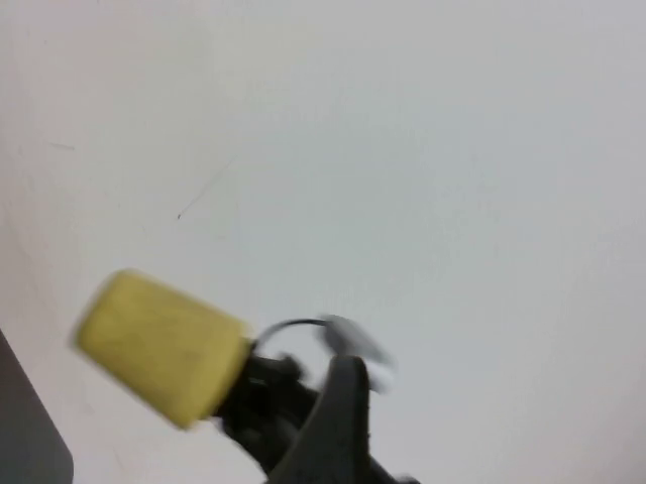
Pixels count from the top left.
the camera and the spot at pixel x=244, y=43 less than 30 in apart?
yes
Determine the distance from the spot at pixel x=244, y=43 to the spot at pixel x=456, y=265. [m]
0.172 m
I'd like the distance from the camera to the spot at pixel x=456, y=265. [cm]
36.2 cm
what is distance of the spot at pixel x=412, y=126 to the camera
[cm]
32.7 cm
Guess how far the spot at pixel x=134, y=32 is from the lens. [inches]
11.2 in
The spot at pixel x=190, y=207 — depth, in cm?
31.4 cm
